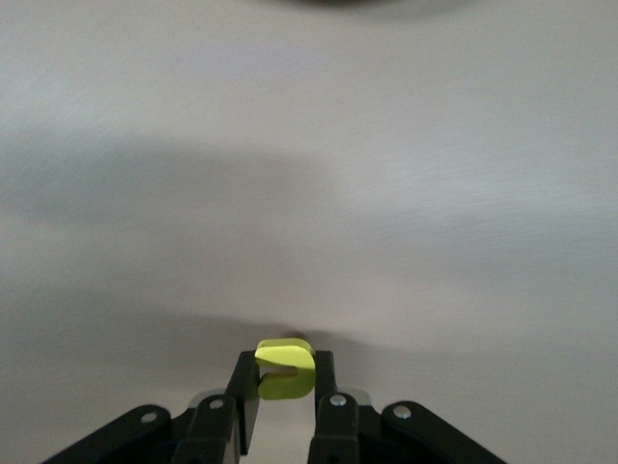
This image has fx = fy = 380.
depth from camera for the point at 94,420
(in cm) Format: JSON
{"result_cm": 18.0}

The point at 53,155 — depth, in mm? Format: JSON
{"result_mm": 163}

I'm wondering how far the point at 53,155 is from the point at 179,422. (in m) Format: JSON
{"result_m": 0.128}

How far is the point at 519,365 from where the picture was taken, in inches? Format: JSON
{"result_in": 7.2}

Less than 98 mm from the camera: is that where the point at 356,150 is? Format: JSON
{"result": false}

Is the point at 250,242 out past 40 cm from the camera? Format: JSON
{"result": false}

